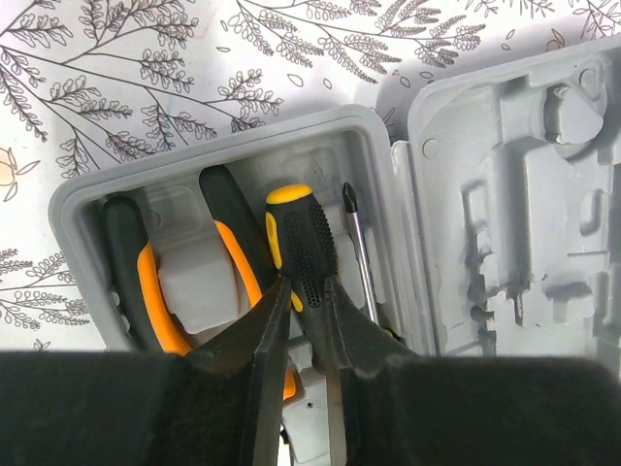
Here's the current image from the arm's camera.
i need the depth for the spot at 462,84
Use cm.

15.5 cm

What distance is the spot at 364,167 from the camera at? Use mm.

149 mm

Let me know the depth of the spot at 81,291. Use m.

0.128 m

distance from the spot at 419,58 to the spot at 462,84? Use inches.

0.8 in

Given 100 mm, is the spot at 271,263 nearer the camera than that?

nope

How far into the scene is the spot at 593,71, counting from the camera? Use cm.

17.6 cm

